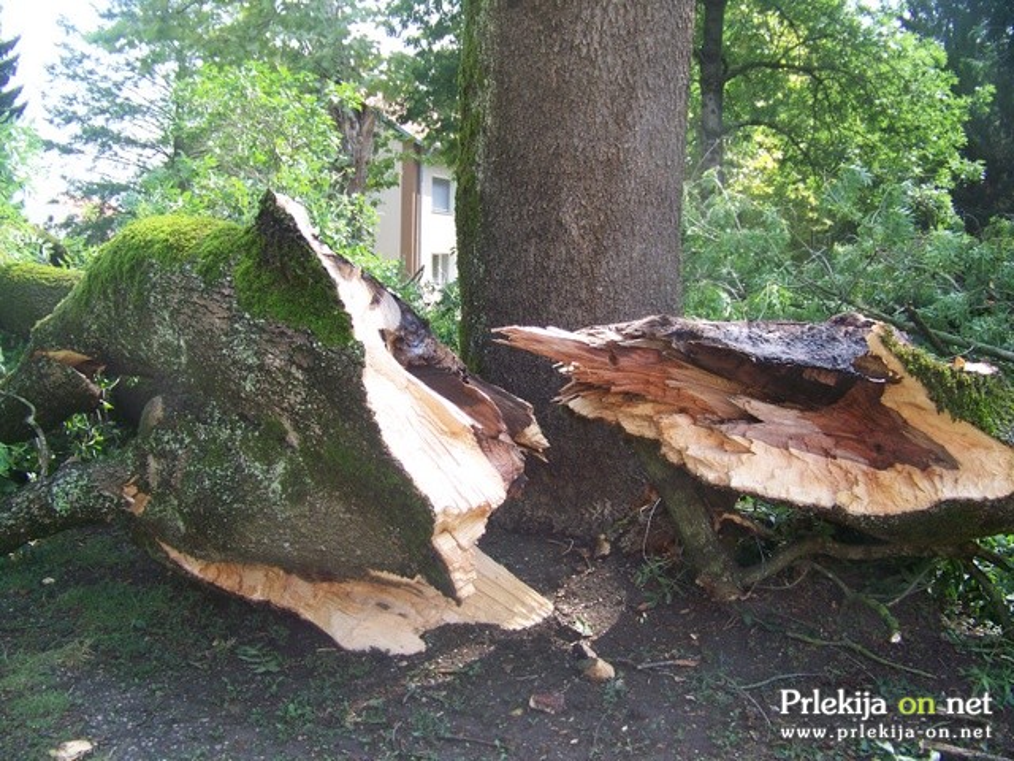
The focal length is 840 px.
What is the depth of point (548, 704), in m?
2.494
